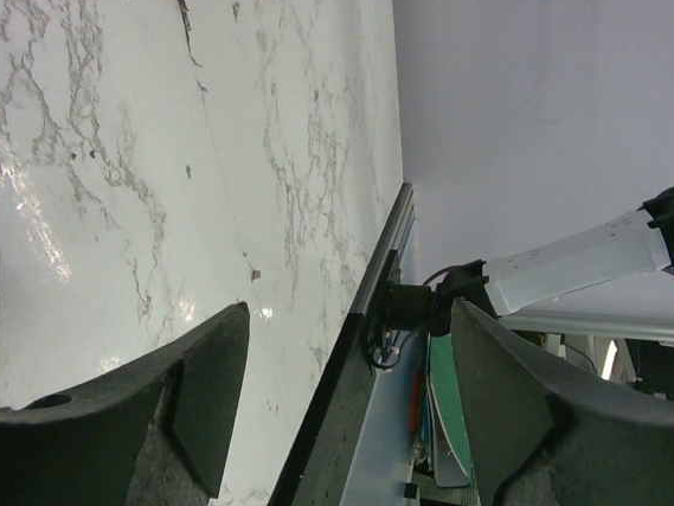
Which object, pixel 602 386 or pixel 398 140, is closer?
pixel 602 386

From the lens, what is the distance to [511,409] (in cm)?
9.0

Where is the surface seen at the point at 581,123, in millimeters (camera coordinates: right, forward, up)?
(388, 720, 206)

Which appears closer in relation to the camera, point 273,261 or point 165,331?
point 165,331

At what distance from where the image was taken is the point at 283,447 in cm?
34.9

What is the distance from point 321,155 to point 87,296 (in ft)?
0.857

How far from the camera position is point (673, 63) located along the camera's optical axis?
0.640 metres

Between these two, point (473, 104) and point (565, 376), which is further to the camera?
point (473, 104)

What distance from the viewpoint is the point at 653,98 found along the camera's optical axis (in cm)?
67.1

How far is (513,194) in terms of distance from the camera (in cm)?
81.6

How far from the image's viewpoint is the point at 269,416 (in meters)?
0.325

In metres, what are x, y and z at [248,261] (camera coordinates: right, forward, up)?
(-0.054, 0.288, -0.005)

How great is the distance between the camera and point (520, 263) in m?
0.544

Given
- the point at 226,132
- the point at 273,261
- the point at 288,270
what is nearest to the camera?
the point at 226,132

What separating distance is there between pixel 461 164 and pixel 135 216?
0.703 m

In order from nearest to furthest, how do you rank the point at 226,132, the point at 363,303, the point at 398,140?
1. the point at 226,132
2. the point at 363,303
3. the point at 398,140

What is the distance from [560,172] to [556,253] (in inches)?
12.09

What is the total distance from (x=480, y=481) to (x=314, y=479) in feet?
1.098

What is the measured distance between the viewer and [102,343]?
0.592 feet

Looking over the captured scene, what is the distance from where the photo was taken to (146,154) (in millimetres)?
199

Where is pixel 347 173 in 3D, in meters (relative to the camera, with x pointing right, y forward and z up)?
(0.011, 0.477, 0.081)

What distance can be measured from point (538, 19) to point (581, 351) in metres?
0.765

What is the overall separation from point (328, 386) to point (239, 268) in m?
0.225
